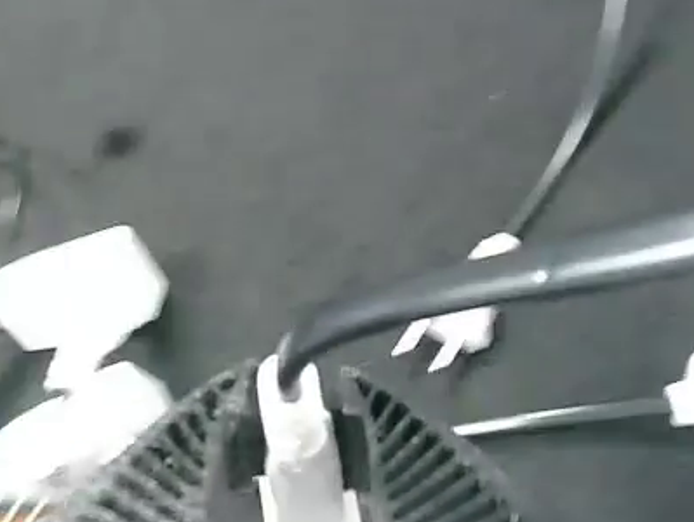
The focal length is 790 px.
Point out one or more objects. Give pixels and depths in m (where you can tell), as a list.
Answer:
- loose two-prong plug (454, 327)
- small white plug (301, 491): 0.123 m

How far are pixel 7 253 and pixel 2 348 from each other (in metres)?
0.04

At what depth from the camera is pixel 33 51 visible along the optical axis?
1.218 ft

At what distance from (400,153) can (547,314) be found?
0.273 ft

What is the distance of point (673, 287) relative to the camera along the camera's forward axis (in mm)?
239

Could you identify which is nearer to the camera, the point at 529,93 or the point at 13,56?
the point at 529,93

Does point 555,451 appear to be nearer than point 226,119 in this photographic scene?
Yes

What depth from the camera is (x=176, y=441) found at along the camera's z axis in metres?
0.11

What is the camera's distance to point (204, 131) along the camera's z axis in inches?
12.56

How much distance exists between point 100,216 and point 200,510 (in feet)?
0.77

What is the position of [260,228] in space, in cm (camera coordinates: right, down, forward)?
(-3.2, -1.2, 28.8)

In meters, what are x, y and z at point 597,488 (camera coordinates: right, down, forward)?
(0.069, 0.063, 0.216)

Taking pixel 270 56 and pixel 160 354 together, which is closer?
pixel 160 354

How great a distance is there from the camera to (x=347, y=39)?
32.5 cm

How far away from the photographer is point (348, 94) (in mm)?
310

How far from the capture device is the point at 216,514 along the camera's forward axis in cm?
9.7

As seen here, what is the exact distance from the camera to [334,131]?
302 millimetres
